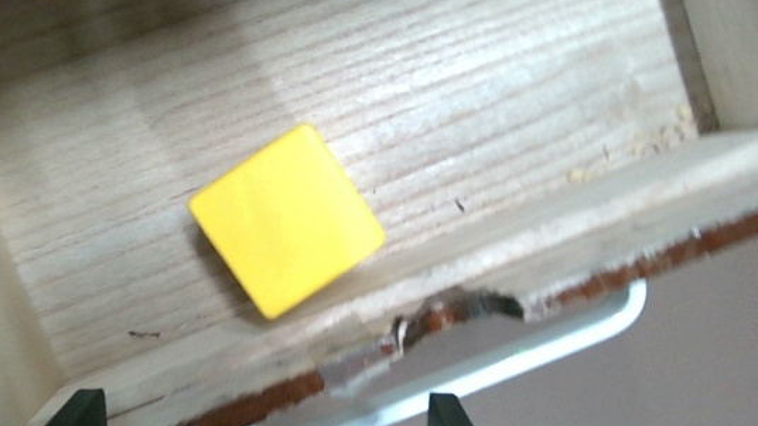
If detections are sorted by top-left-origin y in descending order, which comes first, the handle at pixel (490,354) or the block at pixel (287,221)?
(A) the handle
(B) the block
Answer: A
Seen from the camera, is the motion left or right when the hand shifts sideways from where the block at pixel (287,221) is to where the handle at pixel (490,354) is?
(A) right
(B) left
Answer: A
If a tool must reach the handle at pixel (490,354) from the side facing the block at pixel (287,221), is that left or right, from the camera's view?
(A) right
(B) left
Answer: B
